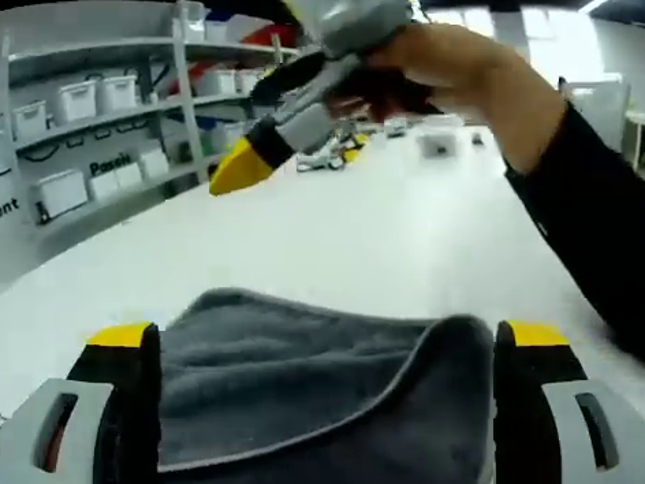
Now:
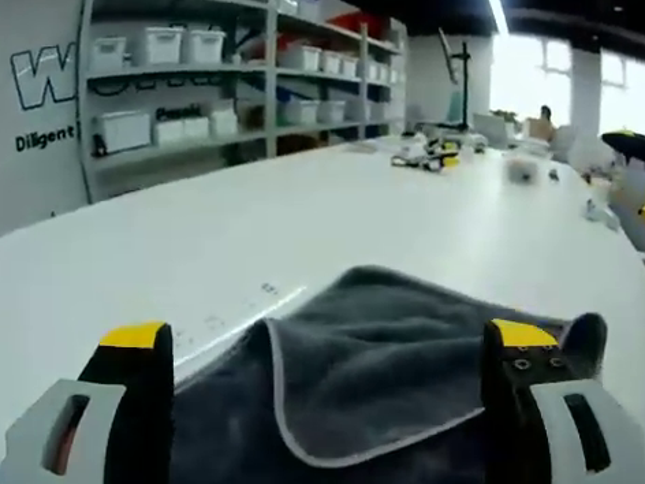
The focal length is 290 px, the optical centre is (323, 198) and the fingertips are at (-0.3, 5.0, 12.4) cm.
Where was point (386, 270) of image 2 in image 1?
[233, 290]
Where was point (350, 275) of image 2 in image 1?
[201, 299]
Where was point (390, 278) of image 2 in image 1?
[237, 298]
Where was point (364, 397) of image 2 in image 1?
[179, 420]
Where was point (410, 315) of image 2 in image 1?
[247, 335]
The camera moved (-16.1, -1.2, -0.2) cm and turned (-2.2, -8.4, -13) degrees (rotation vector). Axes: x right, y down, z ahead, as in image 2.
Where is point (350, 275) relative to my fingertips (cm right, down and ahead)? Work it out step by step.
Match in image 1: (201, 299)
Lens distortion: too large to triangulate
Estimated depth ≈ 35.0 cm
Right of the camera ≈ 3.4 cm
Down from the camera ≈ 9.5 cm
From the fingertips = (right, down, depth) - fingertips = (3.4, 9.5, 35.0) - (-0.3, 5.0, 12.4) = (3.7, 4.5, 22.6) cm
Would the fingertips close on that exact spot? no
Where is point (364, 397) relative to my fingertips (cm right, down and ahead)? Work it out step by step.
Match in image 1: (179, 420)
Lens distortion: too large to triangulate
Estimated depth ≈ 18.5 cm
Right of the camera ≈ 3.2 cm
Down from the camera ≈ 15.4 cm
From the fingertips = (right, down, depth) - fingertips = (3.2, 15.4, 18.5) - (-0.3, 5.0, 12.4) = (3.5, 10.4, 6.1) cm
Would the fingertips close on that exact spot? no
